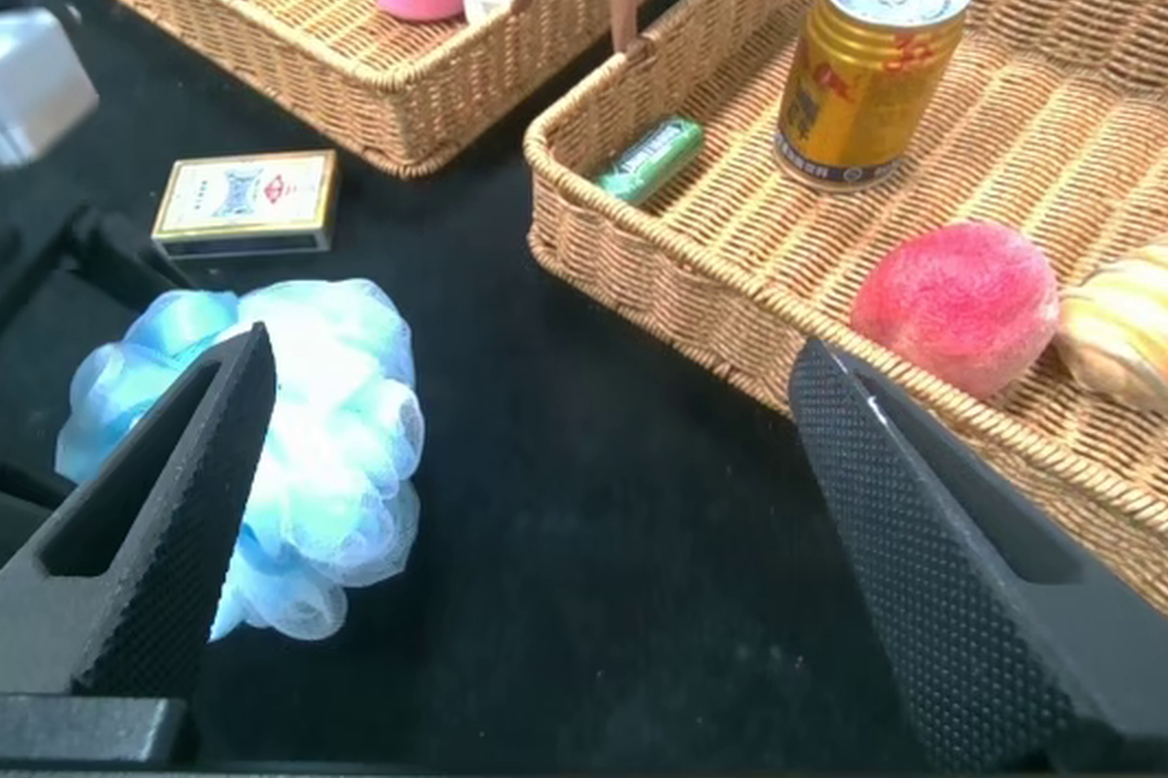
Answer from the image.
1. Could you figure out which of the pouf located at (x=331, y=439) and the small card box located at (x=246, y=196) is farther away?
small card box
